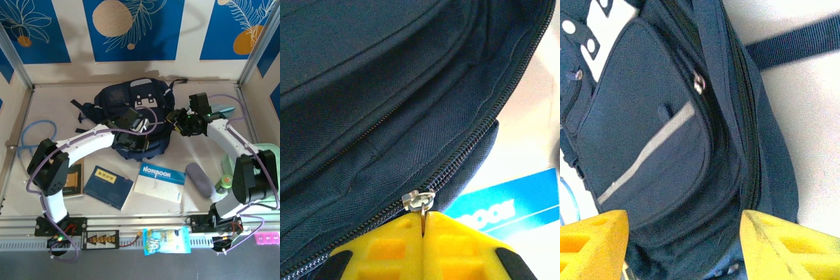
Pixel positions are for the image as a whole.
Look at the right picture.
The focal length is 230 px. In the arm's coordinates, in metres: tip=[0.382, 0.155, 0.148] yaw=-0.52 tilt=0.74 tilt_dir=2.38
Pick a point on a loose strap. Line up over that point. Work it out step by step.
Loose strap: pixel (810, 32)
Where the gripper would land: (762, 166)
Gap right in the picture: about 0.002 m
Gap up in the picture: about 0.085 m
Picture right, in the arm's axes = (cos(yaw), sin(yaw)) = (cos(-0.52), sin(-0.52)) = (0.868, -0.497)
Picture up, in the arm's axes = (-sin(yaw), cos(yaw)) = (0.497, 0.868)
Move = gap right * picture right + gap up * picture up = 0.002 * (0.868, -0.497) + 0.085 * (0.497, 0.868) = (0.044, 0.073) m
Target = tip + move = (0.382, 0.155) + (0.044, 0.073) = (0.426, 0.228) m
Distance to move = sqrt(0.044^2 + 0.073^2) = 0.085 m
Already lined up (within 0.02 m)? 0.085 >= 0.02, so no
